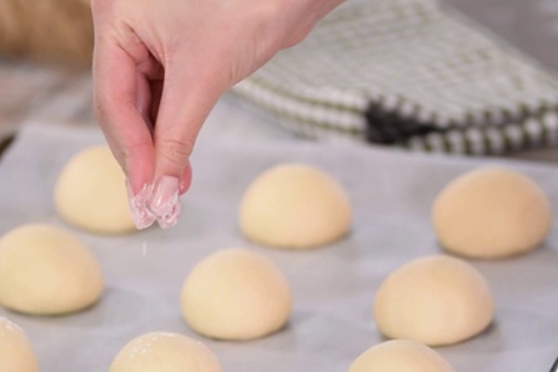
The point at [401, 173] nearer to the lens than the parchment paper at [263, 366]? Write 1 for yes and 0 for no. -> 0
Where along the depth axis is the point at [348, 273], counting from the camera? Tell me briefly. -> It's about 43 inches away.
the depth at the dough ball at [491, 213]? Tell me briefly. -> Roughly 43 inches from the viewpoint.
